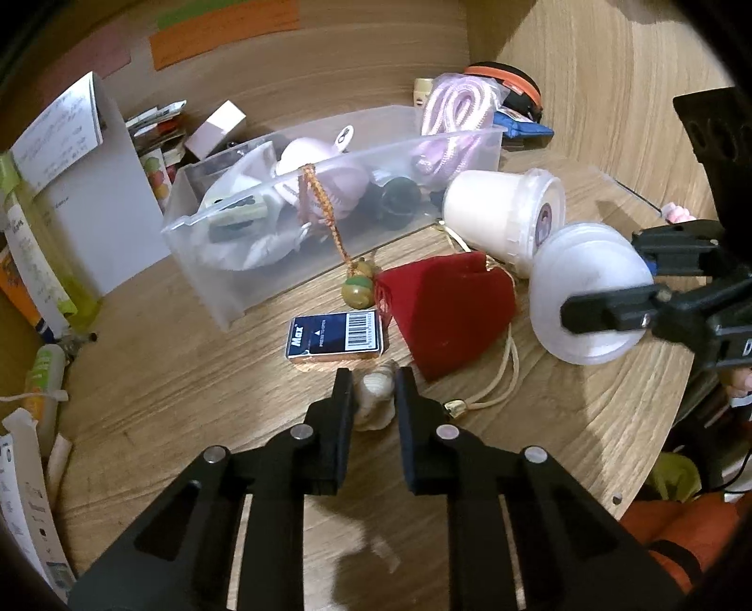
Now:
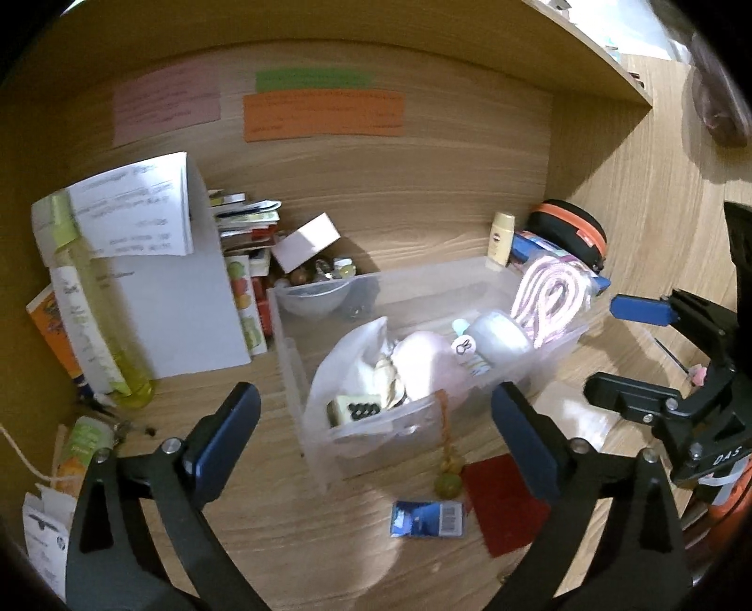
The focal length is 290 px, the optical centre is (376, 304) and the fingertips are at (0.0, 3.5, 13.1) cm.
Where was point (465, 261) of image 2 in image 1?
[377, 109]
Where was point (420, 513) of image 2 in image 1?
[321, 326]
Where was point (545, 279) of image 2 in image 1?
[451, 93]
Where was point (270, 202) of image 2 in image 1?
[177, 104]
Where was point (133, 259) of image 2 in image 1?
[65, 181]
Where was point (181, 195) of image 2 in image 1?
[90, 100]
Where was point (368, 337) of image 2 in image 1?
[250, 157]
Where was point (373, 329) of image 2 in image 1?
[257, 151]
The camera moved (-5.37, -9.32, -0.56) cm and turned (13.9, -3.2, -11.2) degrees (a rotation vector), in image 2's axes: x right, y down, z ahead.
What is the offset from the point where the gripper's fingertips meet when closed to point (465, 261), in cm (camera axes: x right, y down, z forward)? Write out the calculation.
Same point in image 1: (377, 109)
Lens distortion: too large to triangulate
Depth ≈ 32.1 cm
Right of the camera ≈ 10.3 cm
Down from the camera ≈ -5.0 cm
From the fingertips = (right, down, depth) - fingertips = (10.3, -5.0, 32.1) - (0.0, 3.5, 13.1) = (10.3, -8.5, 19.0) cm
If I closed now, would that point be between the fingertips? no
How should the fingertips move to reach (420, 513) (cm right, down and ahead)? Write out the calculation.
Same point in image 1: (321, 326)
Lens distortion: too large to triangulate
Depth ≈ 15.1 cm
Right of the camera ≈ 2.9 cm
Down from the camera ≈ 13.6 cm
From the fingertips = (right, down, depth) - fingertips = (2.9, 13.6, 15.1) - (0.0, 3.5, 13.1) = (2.9, 10.1, 2.0) cm
If I closed now, would that point be between the fingertips? no
